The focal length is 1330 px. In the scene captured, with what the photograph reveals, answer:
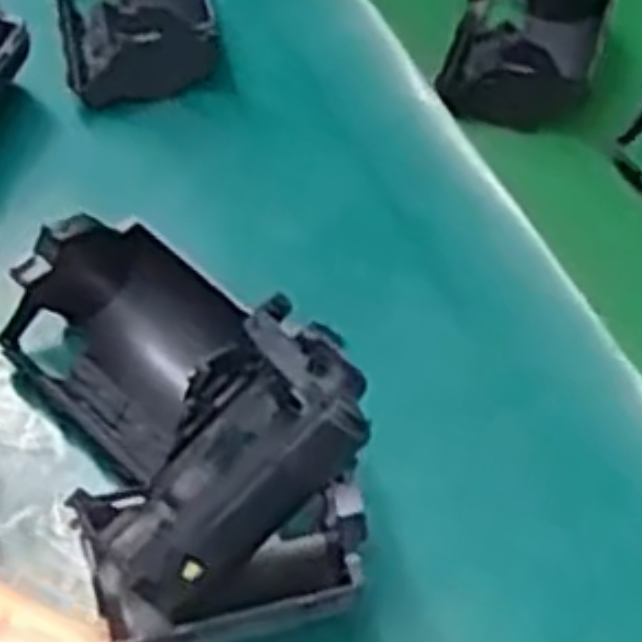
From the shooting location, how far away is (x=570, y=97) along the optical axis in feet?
1.54

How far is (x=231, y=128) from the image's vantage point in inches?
18.41

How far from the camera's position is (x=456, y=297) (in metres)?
0.41

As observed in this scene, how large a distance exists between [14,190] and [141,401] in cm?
13.1

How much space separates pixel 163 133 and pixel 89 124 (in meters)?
0.03

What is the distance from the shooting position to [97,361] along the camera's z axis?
38.9 cm

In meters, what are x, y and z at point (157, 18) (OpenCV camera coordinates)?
(-0.055, -0.102, 0.447)

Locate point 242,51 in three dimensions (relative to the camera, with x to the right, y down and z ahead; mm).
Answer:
(-28, -98, 484)

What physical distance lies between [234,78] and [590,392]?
17.6 cm

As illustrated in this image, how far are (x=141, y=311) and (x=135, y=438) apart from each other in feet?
0.12

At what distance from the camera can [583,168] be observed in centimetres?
46.7

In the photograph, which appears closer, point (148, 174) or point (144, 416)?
point (144, 416)

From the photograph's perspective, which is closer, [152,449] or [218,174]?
[152,449]

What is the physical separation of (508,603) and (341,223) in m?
0.14

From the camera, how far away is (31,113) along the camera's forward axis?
47.7cm

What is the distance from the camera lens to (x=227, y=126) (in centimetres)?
46.8

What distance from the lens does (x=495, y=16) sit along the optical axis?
51.4 centimetres

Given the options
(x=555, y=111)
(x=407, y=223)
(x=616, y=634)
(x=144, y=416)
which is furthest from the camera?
(x=555, y=111)

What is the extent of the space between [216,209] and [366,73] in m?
0.07

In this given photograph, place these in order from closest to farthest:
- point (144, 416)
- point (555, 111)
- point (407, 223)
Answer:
point (144, 416), point (407, 223), point (555, 111)

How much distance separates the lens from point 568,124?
47.3cm

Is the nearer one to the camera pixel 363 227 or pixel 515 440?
pixel 515 440

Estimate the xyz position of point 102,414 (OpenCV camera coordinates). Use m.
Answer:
(-0.063, 0.027, 0.387)
